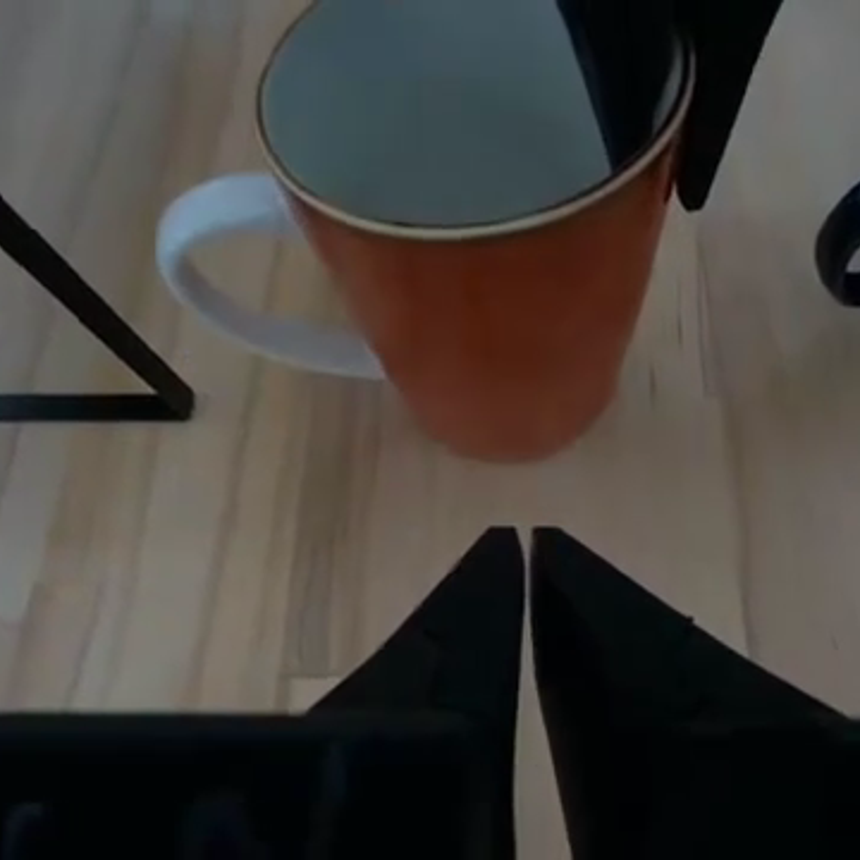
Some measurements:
What forward distance along the tool axis separates the fingertips from the handle near column 235, row 204? Measure in inches.

3.3 in

Need to align with the mug near column 390, row 139: what's my horizontal and vertical correction? Measure in inches.

1.1 in to the left / 2.3 in up

how far sideways is the handle near column 235, row 204 from the tool tip
Measure in inches.

2.5 in to the left

Distance from the jaw tips to the mug near column 390, row 139 along the approach axis? Measure in inches.

3.4 in

wrist camera: gripper needs up or down to point at the handle near column 235, row 204?

Up

